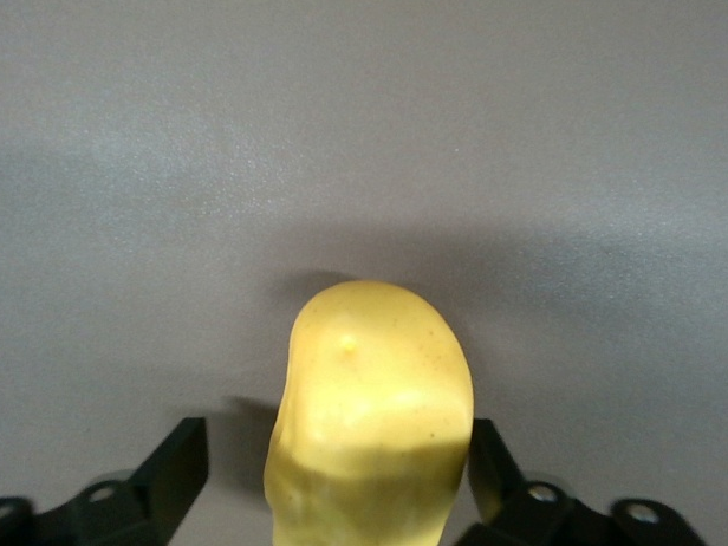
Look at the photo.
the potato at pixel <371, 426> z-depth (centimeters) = 11.9
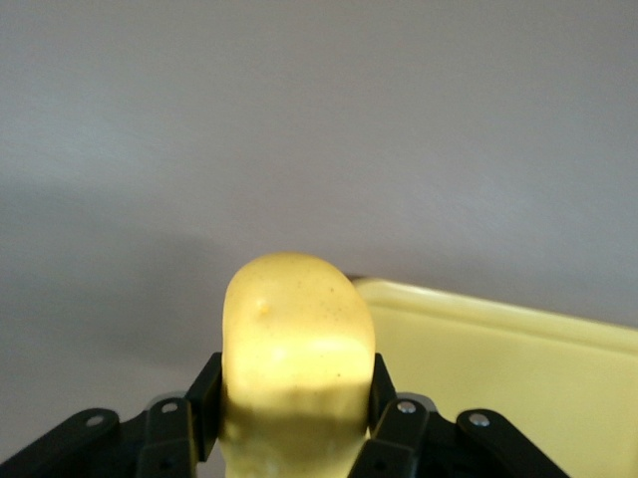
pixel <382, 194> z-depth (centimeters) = 28.7
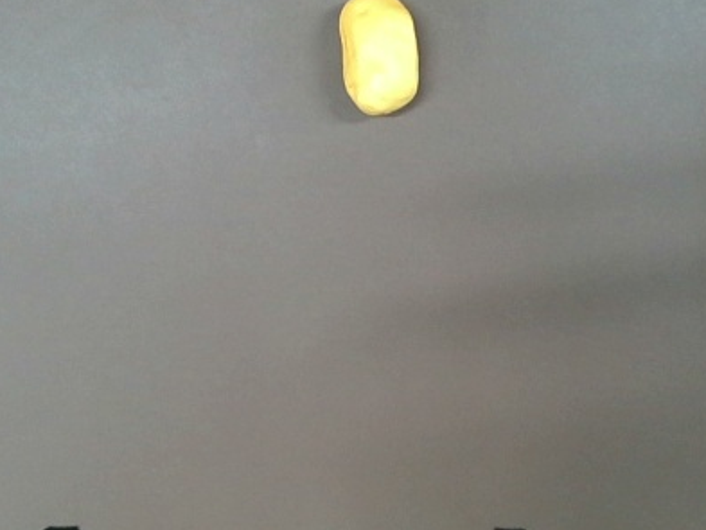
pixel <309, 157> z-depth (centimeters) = 60.4
